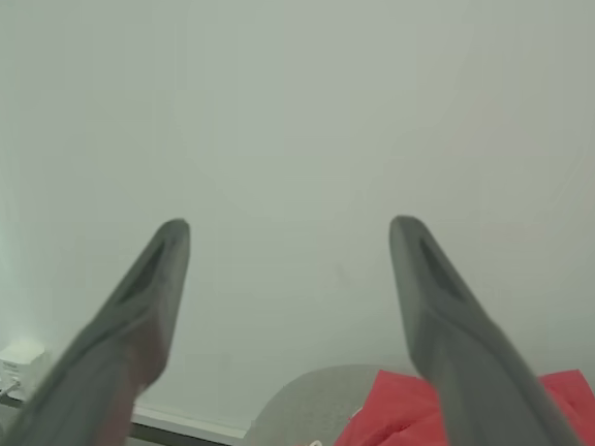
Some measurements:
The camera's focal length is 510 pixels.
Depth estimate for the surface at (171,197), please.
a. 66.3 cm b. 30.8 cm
a

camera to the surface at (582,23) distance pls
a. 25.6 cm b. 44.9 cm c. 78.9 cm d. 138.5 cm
b

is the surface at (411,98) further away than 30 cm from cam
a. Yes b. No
a

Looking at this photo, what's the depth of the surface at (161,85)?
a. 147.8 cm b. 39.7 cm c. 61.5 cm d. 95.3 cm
c

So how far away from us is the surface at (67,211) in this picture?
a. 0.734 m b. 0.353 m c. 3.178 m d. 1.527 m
a

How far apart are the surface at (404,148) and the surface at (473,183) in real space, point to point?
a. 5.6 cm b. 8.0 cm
b

